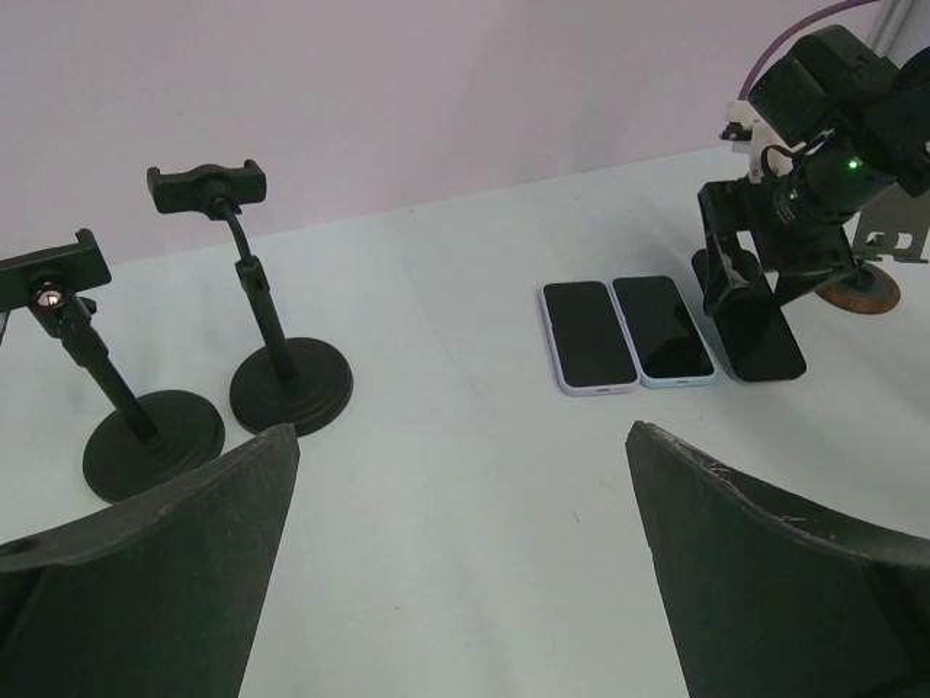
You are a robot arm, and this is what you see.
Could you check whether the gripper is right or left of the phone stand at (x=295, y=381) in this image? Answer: right
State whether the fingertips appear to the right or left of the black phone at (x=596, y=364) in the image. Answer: left
